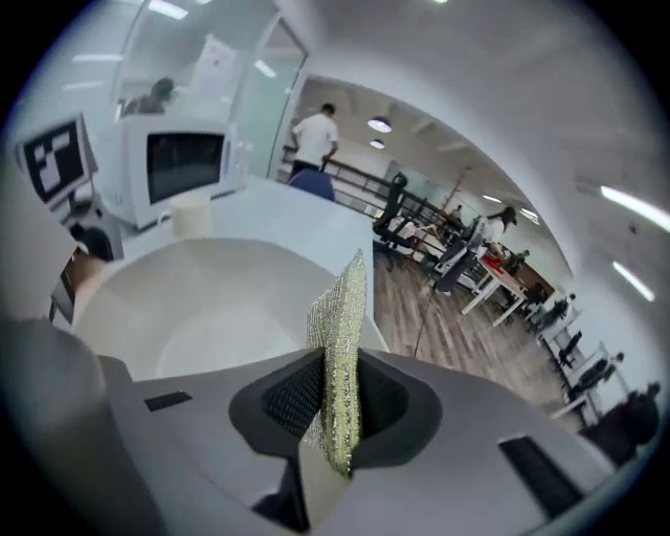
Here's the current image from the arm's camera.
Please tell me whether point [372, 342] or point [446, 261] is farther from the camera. point [446, 261]
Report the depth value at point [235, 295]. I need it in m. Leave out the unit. 0.214
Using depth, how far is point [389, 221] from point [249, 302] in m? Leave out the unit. 1.952
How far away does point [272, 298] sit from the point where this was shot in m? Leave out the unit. 0.228
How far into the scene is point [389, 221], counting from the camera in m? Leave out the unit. 1.893
